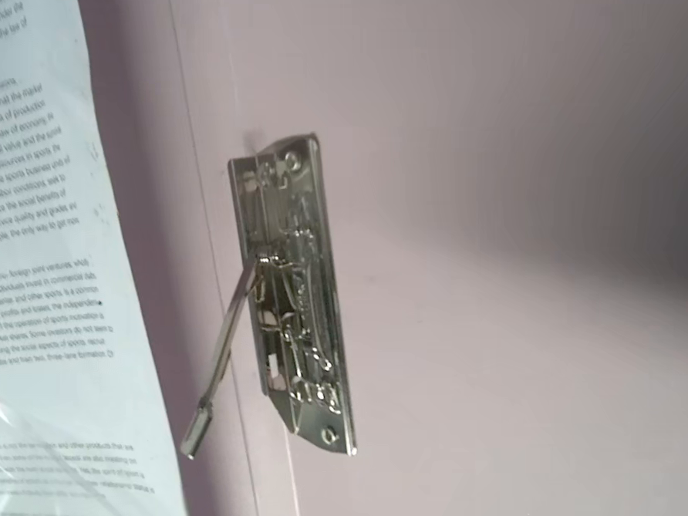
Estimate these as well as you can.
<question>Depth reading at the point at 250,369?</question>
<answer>189 millimetres</answer>
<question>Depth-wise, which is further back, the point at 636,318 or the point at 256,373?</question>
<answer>The point at 256,373</answer>
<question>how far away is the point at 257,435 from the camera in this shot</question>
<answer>197 millimetres</answer>
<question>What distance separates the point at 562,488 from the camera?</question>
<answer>128 millimetres</answer>
